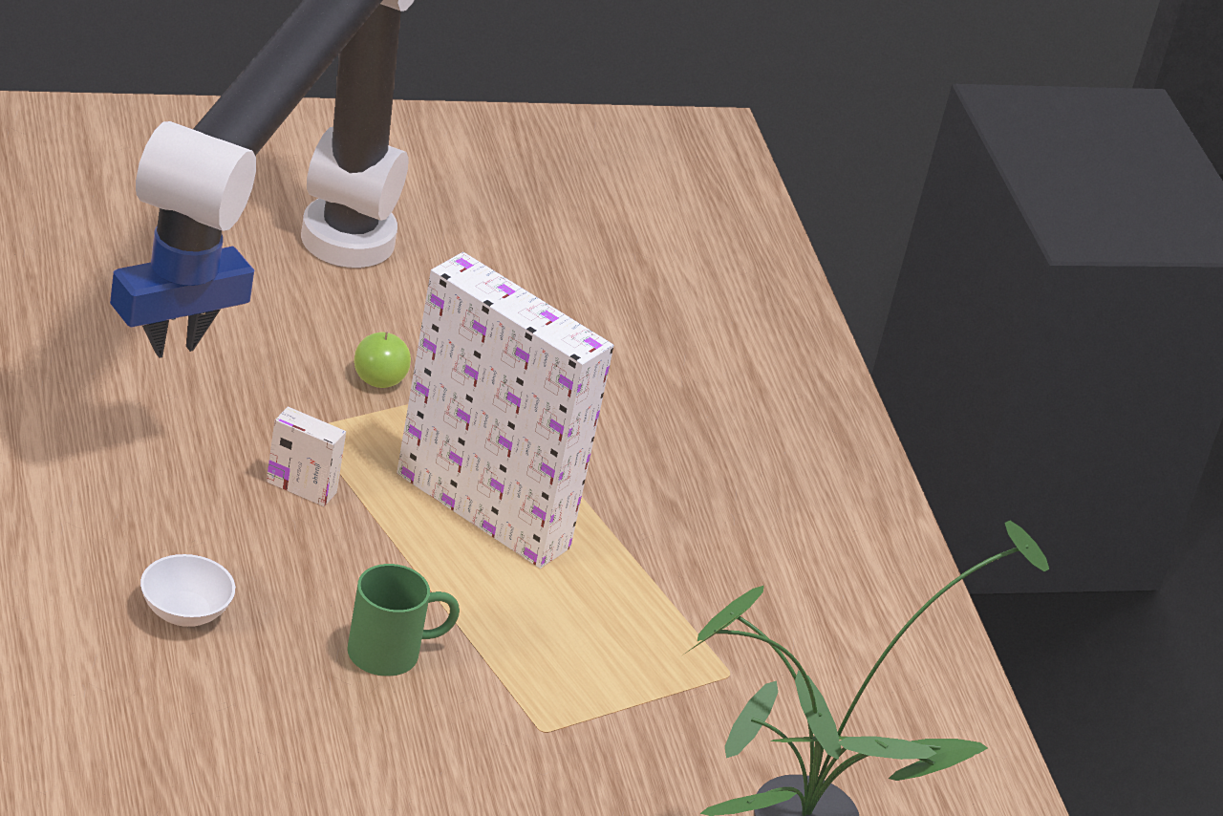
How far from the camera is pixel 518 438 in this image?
3370 mm

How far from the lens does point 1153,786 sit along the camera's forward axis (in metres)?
4.58

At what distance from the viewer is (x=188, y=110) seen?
401.2 cm

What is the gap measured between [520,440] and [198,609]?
0.38 metres

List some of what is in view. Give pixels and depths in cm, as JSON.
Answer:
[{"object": "mug", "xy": [393, 619], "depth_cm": 321.4}, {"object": "box", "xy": [306, 456], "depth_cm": 342.6}]

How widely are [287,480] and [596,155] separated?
2.684 feet

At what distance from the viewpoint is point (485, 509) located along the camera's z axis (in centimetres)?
344.8

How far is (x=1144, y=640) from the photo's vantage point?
4840 mm

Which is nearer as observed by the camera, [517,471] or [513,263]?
[517,471]

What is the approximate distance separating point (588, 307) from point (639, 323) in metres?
0.07

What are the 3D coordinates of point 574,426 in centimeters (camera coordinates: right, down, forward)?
(-3.8, 1.9, 332.4)

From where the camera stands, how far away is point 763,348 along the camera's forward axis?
3.82m

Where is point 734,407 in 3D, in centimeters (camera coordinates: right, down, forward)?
(14.2, -0.1, 371.9)

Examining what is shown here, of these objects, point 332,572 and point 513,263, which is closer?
point 332,572

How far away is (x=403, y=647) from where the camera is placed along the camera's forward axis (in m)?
3.24

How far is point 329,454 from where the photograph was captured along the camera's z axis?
11.191 ft

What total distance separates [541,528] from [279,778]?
44.1 cm

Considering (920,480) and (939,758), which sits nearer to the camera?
(939,758)
